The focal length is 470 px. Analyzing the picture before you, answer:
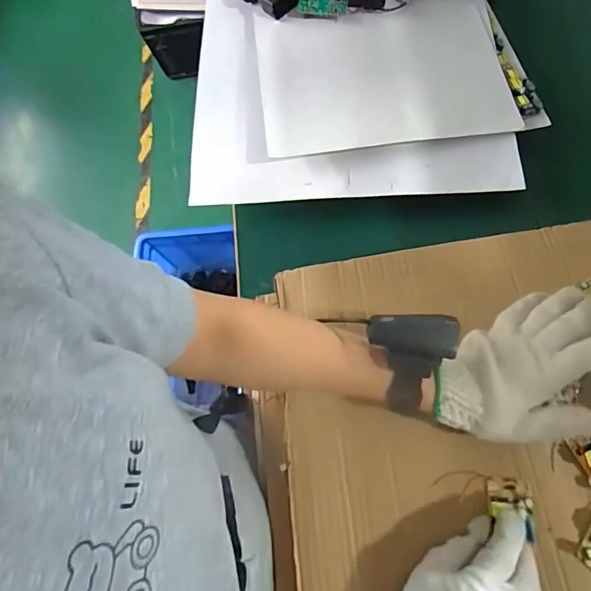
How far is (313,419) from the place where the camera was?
1.520ft

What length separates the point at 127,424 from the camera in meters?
0.28

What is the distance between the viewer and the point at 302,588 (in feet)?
1.41

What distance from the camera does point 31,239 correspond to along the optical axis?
26.1cm

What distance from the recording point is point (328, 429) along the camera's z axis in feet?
1.51

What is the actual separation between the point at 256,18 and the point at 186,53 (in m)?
0.99

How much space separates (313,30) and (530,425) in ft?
1.76

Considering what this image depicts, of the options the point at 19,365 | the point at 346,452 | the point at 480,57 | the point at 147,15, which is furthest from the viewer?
the point at 147,15

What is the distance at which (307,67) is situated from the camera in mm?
585

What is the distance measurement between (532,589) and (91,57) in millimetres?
2046

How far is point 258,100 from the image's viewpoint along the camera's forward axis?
58.4cm

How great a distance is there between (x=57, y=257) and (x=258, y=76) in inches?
16.65

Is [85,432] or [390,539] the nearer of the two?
[85,432]

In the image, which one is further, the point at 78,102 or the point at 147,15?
the point at 78,102

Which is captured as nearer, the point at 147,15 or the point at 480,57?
the point at 480,57

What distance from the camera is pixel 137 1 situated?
146.9 centimetres

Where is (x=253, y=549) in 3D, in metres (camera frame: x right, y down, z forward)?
(-0.024, 0.183, 0.420)

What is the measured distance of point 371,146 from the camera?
1.840 ft

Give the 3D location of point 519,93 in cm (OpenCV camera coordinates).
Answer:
(30.7, -27.7, 56.8)

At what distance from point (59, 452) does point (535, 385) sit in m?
0.31

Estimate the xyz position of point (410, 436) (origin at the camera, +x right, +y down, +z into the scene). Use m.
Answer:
(0.106, 0.117, 0.441)

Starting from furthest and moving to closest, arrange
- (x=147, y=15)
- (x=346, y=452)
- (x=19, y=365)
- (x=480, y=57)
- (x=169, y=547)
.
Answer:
(x=147, y=15)
(x=480, y=57)
(x=346, y=452)
(x=169, y=547)
(x=19, y=365)

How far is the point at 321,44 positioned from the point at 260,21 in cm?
9.8
